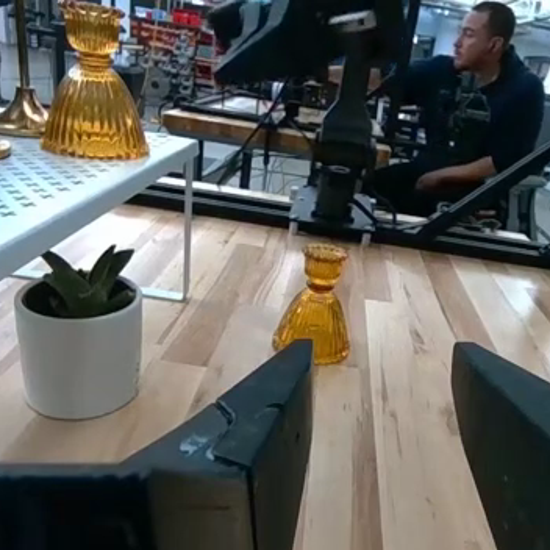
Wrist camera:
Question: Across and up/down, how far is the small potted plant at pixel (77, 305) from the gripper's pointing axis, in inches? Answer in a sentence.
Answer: Move the gripper 7.2 inches to the left and 2.6 inches down.

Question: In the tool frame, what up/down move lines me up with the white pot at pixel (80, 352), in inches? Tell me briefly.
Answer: It's 3.6 inches down in the gripper's frame.

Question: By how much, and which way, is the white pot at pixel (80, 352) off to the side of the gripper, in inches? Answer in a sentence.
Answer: The left/right gap between the gripper fingers and the white pot at pixel (80, 352) measures 6.9 inches to the left.

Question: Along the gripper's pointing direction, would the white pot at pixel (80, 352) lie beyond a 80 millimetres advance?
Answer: Yes.

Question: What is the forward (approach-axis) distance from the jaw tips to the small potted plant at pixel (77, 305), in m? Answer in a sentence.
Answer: The along-axis distance from the fingertips to the small potted plant at pixel (77, 305) works out to 0.203 metres.

